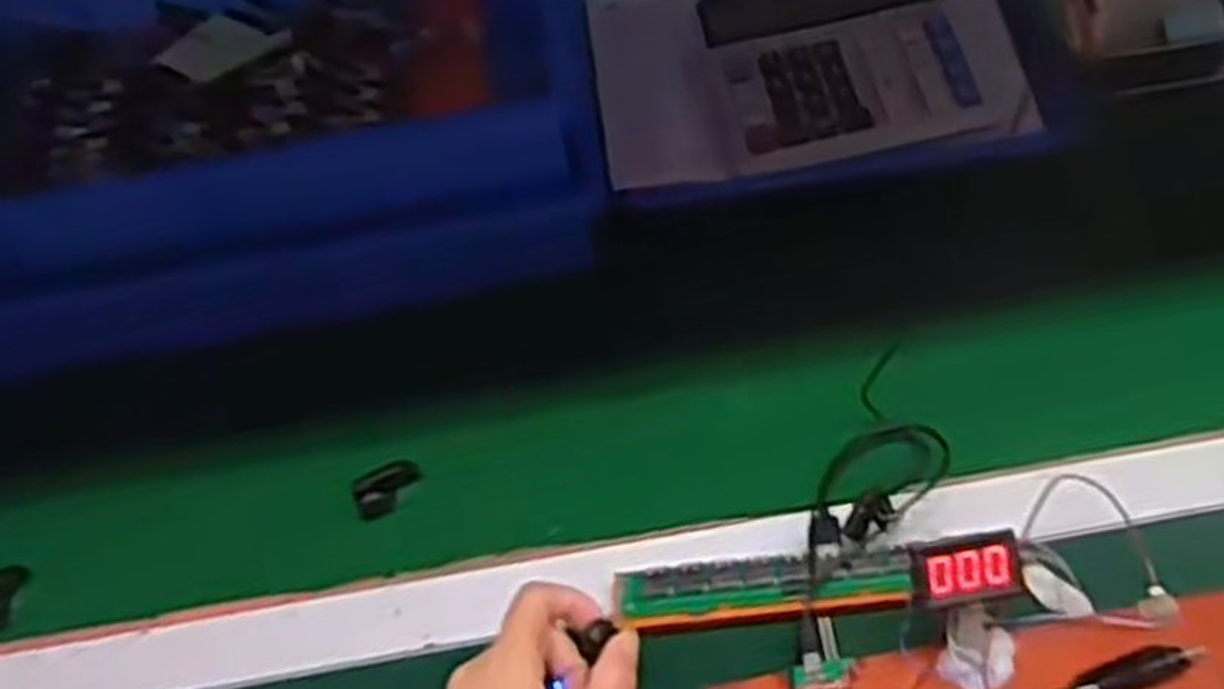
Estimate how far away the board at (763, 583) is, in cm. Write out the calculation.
Edges: (612, 601), (912, 573)
True size ≈ 14.7 cm
Size in pixels = sqrt((912 - 612)^2 + (601 - 573)^2) = 301 px
Focal length ≈ 1140 px
Distance = focal length * true size / size in pixels = 1140 * 14.7 / 301 = 55.7 cm
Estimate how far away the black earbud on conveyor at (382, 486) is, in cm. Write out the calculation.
Edges: (353, 505), (422, 471)
True size ≈ 4.4 cm
Size in pixels = sqrt((422 - 353)^2 + (505 - 471)^2) = 77 px
Distance = focal length * true size / size in pixels = 1140 * 4.4 / 77 = 65.1 cm
